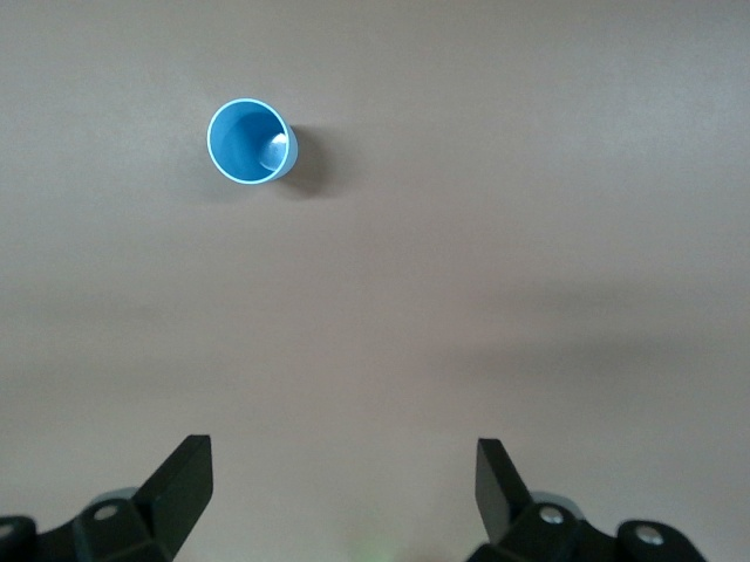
Q: Is the light-blue cup at column 251, row 139 on the left or right of the gripper as seen in the photo?
A: Left
Q: Gripper-frame vertical error to the light-blue cup at column 251, row 139? Give it in m.
A: Up by 0.181m
Q: would 0.6m of forward travel leave the gripper short of the light-blue cup at column 251, row 139
A: No
